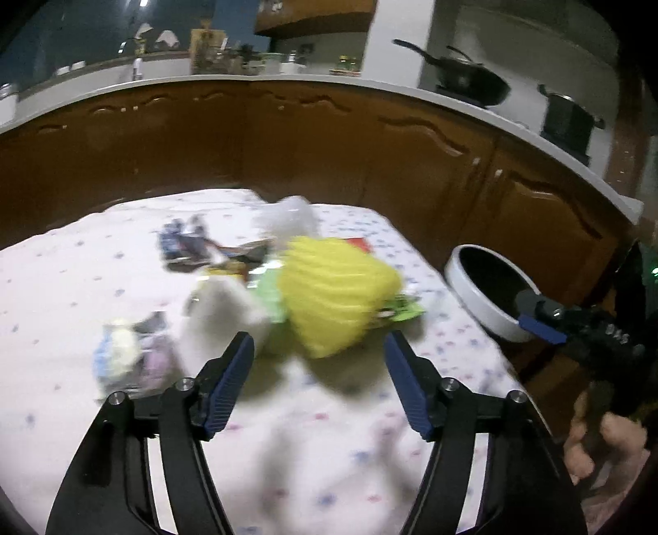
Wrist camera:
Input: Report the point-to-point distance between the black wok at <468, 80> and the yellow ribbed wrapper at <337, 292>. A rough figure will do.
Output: 953 millimeters.
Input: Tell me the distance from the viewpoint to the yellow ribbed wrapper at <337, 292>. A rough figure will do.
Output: 154 millimeters.
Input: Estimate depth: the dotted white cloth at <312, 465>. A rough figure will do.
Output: 138 millimeters.
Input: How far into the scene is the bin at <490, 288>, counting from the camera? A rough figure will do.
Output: 410 millimeters.
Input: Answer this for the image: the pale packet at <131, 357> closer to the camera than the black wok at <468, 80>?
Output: Yes.
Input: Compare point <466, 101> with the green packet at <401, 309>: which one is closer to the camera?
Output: The green packet at <401, 309>.
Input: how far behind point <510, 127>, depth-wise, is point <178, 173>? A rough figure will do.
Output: 846 millimeters.
